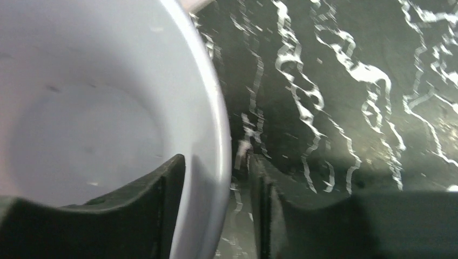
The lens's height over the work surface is 0.229 meters.
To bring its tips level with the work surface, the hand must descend 0.113 meters.
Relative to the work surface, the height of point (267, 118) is 0.000 meters.
